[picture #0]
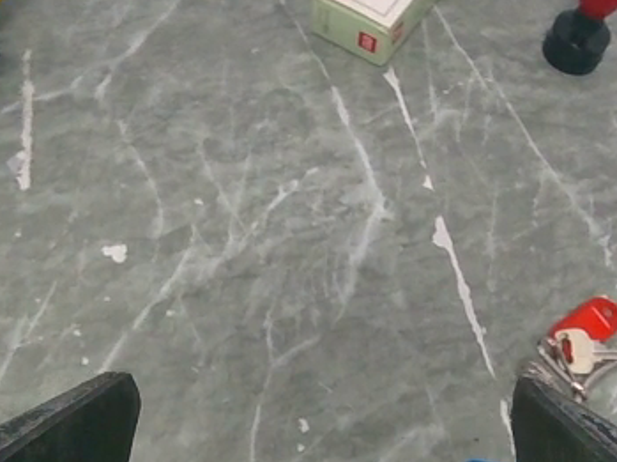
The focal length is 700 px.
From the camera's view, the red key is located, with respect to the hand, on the right.
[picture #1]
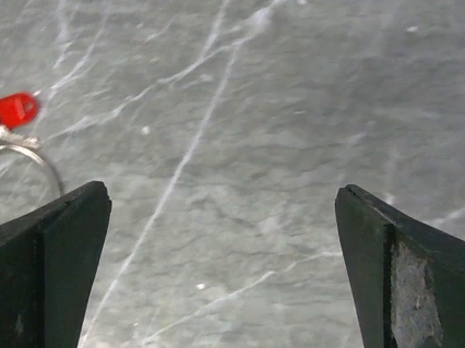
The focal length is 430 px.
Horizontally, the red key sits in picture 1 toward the left.
